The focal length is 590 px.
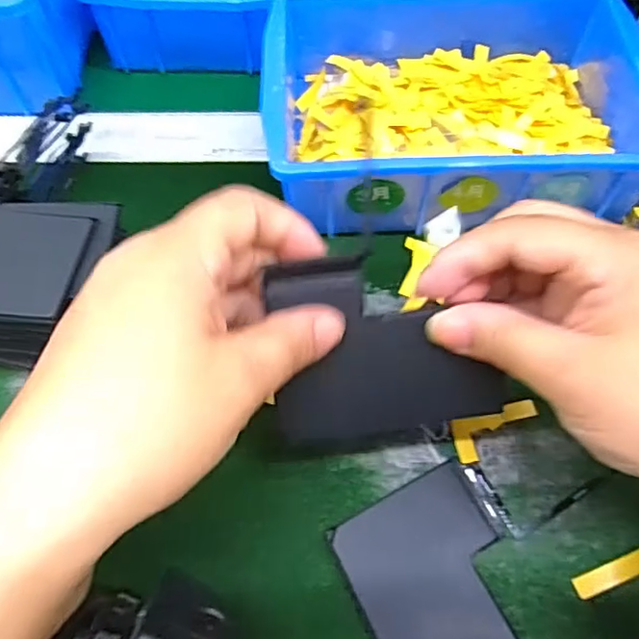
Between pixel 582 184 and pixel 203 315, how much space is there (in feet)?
0.679

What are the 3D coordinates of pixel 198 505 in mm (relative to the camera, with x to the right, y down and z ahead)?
(-47, 72, 245)

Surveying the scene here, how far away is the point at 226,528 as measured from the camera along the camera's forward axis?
24.5 cm

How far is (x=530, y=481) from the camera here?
259mm

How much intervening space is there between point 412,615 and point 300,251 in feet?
0.472

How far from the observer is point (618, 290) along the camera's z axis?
175 millimetres

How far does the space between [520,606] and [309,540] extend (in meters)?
0.085

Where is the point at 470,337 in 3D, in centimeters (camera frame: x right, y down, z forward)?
(5.3, 0.6, 20.6)

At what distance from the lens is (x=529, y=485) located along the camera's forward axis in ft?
0.848

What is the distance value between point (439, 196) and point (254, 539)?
17.3cm

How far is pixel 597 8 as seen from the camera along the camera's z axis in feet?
1.016

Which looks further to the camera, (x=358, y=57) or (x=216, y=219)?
(x=358, y=57)

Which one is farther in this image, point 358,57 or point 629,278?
point 358,57

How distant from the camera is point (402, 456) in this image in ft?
0.866

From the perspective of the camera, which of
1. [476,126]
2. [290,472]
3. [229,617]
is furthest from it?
[476,126]

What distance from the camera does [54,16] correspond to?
0.326 m

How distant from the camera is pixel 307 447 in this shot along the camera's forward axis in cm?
26.4

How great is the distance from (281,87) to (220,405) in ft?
0.583

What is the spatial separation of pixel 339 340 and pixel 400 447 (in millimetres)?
79

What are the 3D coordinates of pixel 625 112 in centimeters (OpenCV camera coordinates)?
(16.5, -11.2, 30.0)

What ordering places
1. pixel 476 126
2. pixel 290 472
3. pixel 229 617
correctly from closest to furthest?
pixel 229 617 < pixel 290 472 < pixel 476 126

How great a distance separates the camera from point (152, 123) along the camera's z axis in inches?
14.31

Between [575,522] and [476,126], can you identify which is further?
[476,126]
